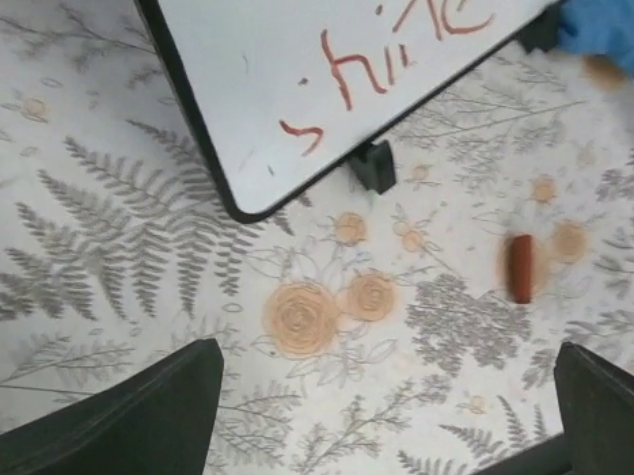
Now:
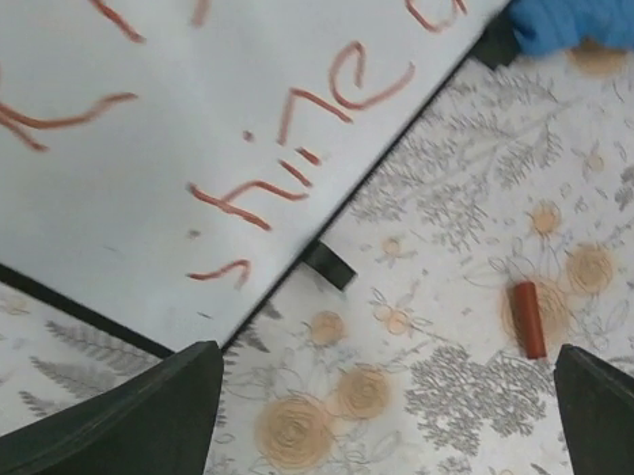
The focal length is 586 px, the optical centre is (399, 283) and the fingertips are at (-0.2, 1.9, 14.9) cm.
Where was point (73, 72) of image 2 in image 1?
out of view
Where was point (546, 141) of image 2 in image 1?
[555, 126]
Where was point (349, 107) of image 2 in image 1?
[445, 27]
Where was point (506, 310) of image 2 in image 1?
[502, 256]
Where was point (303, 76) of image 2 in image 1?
out of view
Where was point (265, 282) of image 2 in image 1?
[322, 162]
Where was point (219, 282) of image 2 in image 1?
[295, 142]
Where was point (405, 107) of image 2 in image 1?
[476, 49]
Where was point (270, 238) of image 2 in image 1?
[347, 118]
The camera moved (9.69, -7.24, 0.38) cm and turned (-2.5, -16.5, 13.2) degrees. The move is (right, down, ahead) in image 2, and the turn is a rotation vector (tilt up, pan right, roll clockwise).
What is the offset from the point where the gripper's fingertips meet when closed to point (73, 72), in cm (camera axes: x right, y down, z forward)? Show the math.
Same point in image 1: out of view, so can't triangulate
Estimated depth ~ 18.6 cm
Right of the camera ~ -10.5 cm
Down from the camera ~ -6.8 cm
Offset = (right, down, depth) - fingertips = (-10.5, -6.8, 18.6) - (-0.2, 1.9, 14.9) = (-10.3, -8.7, 3.7) cm
Between the fingers? no
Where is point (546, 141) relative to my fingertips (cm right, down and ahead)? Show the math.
Same point in image 1: (555, 126)
Lens distortion: small
With the camera's turn undone = (555, 126) rotated by (2.5, 16.5, -13.2) degrees = (707, 20)
Parallax in x = 707 - 546 = 161 px
Pixels from centre = 707 - 399 = 308 px
Depth = (focal length * move right - pixels from centre * move ahead) / parallax = (586 * 9.69 - 308 * 0.38) / 161 = (5678.34 - 117.04) / 161 = 5561.3 / 161 = 34.5 cm
Right of the camera = (x - centre x) * depth / focal length = (546 - 399) * 34.5 / 586 = 8.7 cm
Down from the camera = (y - centre y) * depth / focal length = (141 - 283) * 34.5 / 586 = -8.4 cm
Offset = (right, down, depth) - fingertips = (8.7, -8.4, 34.5) - (-0.2, 1.9, 14.9) = (8.9, -10.3, 19.6) cm
Between the fingers? no
